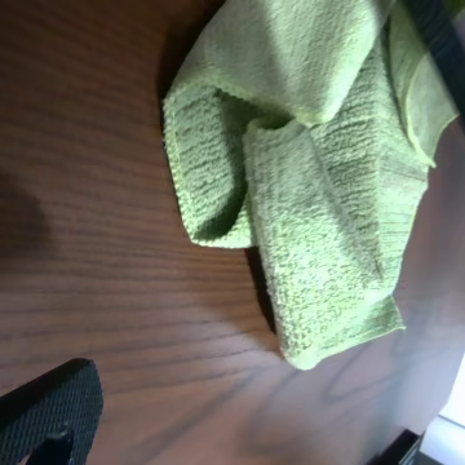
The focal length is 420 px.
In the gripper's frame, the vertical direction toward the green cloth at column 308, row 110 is up.
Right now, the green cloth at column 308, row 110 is 100 mm from the gripper tips.
